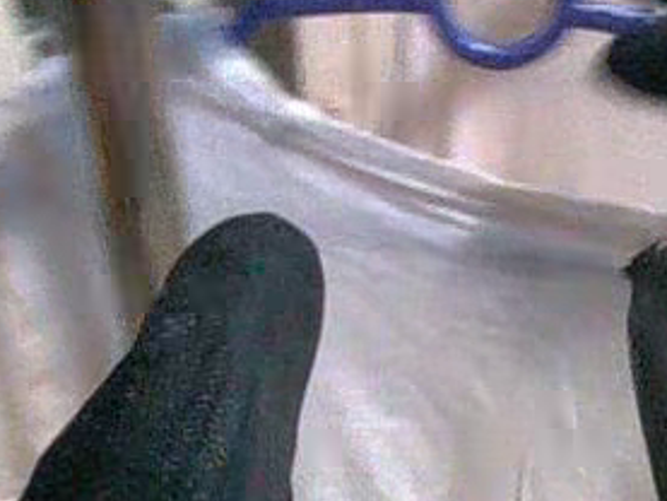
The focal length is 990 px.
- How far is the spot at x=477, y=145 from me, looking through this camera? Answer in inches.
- 15.2 inches.
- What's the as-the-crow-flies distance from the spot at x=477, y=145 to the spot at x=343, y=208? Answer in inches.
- 4.7 inches.
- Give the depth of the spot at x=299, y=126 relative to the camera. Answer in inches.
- 10.8 inches.
